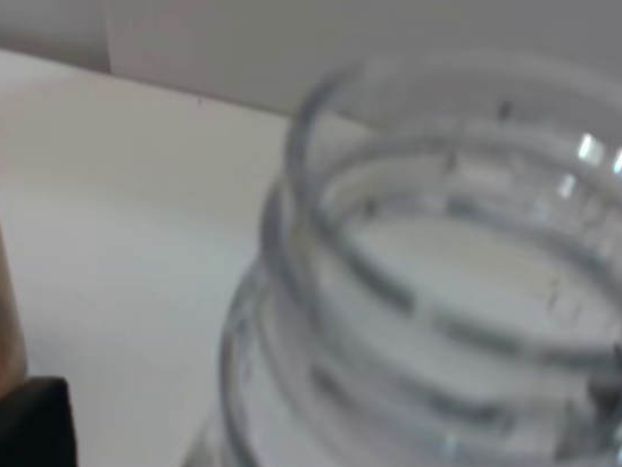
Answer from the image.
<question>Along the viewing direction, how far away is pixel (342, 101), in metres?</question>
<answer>0.384 metres</answer>
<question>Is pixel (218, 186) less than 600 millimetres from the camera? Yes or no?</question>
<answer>yes</answer>
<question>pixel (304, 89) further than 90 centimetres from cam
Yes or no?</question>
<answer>no</answer>
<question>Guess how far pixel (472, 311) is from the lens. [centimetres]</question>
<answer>29.9 centimetres</answer>
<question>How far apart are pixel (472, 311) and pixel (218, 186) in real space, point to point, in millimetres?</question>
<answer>136 millimetres</answer>
